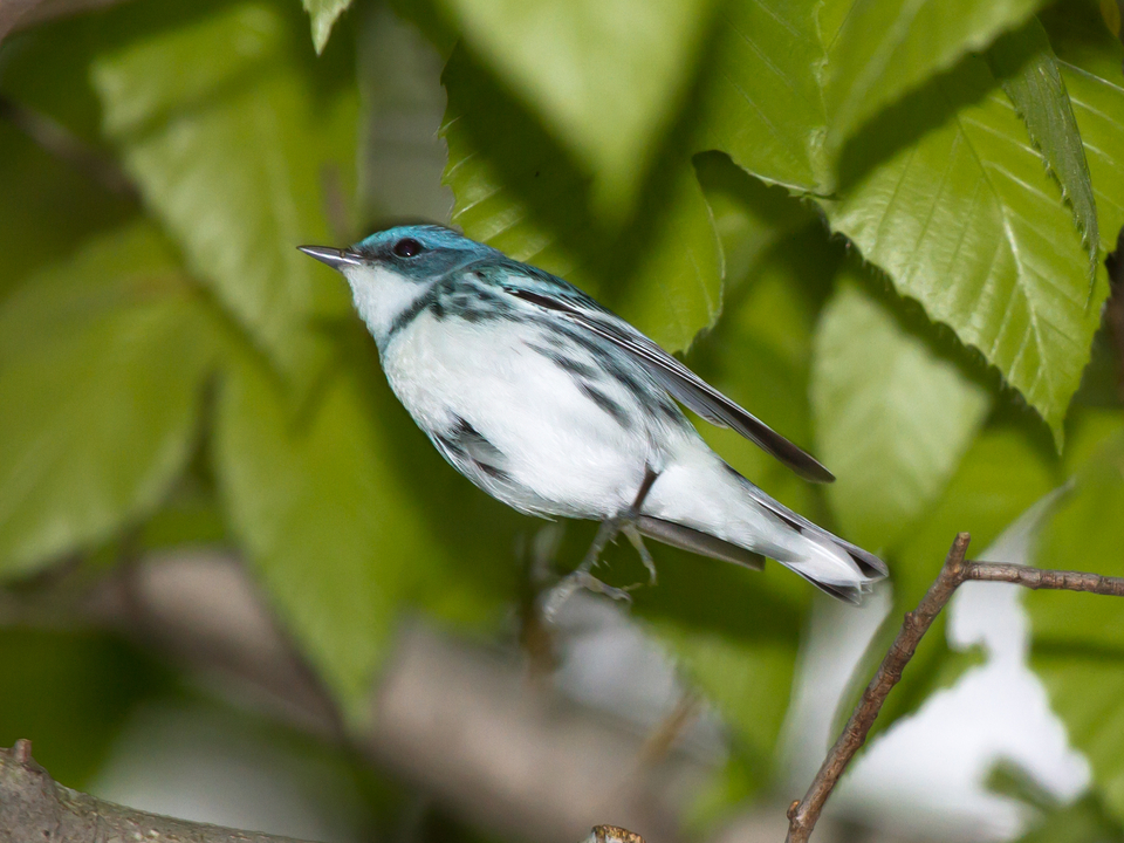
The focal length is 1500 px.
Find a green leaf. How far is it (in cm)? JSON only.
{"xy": [978, 233], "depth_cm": 26.6}
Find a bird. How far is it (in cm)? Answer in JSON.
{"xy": [575, 411], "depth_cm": 25.0}
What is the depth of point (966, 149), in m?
0.269
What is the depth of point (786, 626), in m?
0.323
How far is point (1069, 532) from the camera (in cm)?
31.3
